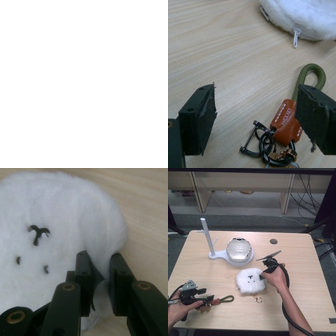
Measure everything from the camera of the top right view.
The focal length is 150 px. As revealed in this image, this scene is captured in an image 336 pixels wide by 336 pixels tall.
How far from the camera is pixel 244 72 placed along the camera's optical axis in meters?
0.154

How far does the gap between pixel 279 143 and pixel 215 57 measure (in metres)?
0.102

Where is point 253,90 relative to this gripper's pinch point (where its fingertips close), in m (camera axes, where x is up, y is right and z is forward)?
(0.002, -0.002, 0.032)

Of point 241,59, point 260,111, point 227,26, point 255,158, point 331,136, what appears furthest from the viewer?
point 227,26

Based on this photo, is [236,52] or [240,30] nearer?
[236,52]

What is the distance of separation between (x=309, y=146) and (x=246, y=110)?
0.059 m

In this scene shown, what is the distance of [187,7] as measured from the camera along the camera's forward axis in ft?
0.620

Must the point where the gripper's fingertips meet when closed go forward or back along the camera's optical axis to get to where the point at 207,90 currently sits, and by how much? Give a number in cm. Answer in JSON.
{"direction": "back", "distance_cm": 2.9}

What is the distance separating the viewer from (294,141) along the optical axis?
0.391 ft

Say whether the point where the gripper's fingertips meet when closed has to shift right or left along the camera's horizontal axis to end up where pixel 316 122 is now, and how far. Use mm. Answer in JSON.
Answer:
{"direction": "right", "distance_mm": 29}

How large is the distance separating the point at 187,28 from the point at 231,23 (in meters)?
0.056

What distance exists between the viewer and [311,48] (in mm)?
205

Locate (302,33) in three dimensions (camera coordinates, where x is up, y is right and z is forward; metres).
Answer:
(0.066, 0.066, 0.204)

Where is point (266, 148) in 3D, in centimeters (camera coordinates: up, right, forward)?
(-4.6, 1.0, 11.0)

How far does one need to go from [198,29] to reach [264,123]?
0.128m

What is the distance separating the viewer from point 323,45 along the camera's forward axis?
217mm

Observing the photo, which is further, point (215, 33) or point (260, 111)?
point (215, 33)

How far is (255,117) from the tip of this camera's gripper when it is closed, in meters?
0.027

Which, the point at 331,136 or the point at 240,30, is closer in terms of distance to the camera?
the point at 331,136

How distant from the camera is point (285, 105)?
13.4cm

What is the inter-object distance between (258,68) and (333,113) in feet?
0.341

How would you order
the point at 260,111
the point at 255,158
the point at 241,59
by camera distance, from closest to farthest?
the point at 255,158, the point at 260,111, the point at 241,59

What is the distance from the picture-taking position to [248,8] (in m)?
0.222

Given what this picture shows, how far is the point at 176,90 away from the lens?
0.125 meters

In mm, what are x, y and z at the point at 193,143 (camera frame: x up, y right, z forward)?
(-27, -27, 67)

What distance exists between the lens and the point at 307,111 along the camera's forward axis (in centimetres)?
8.7
